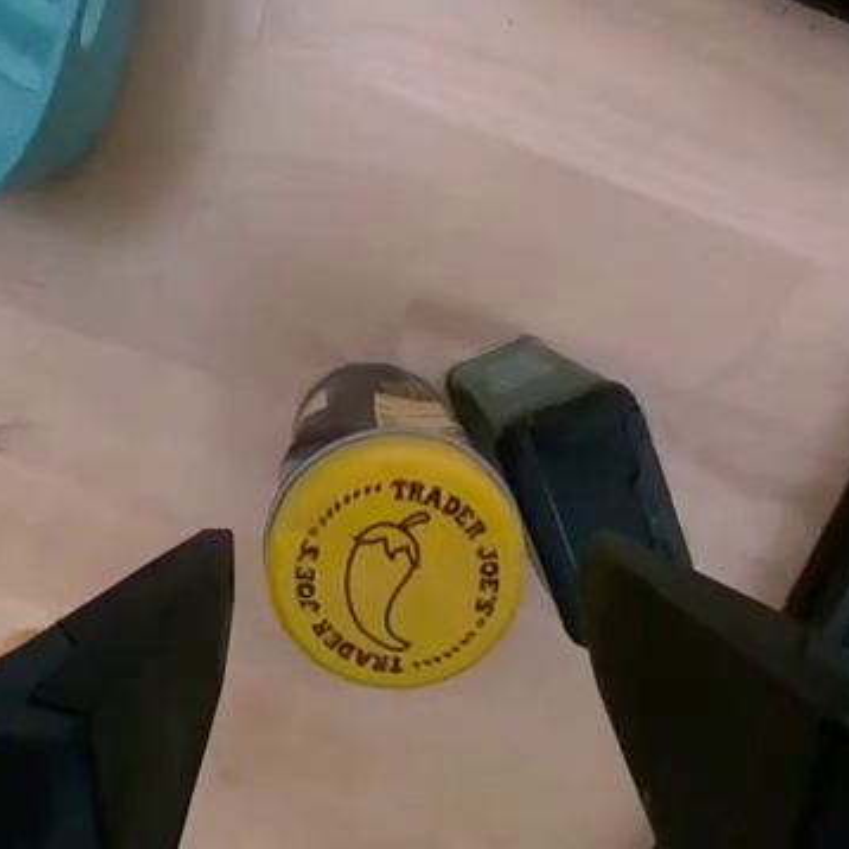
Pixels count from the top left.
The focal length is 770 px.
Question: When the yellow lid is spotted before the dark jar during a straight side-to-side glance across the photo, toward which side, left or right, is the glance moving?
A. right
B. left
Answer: A

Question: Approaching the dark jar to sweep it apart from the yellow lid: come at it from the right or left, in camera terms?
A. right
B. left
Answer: B

